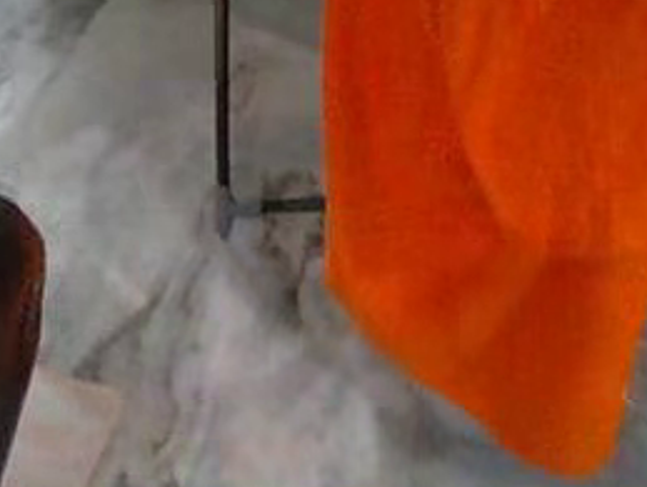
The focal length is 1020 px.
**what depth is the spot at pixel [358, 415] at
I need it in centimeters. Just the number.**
105.0

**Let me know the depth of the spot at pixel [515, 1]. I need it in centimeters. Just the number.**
66.7

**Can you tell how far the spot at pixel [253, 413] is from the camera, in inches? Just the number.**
40.8

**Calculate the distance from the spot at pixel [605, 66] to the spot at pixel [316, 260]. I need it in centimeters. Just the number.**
62.1

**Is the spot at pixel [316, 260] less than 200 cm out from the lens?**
yep

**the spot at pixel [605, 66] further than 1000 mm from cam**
nope

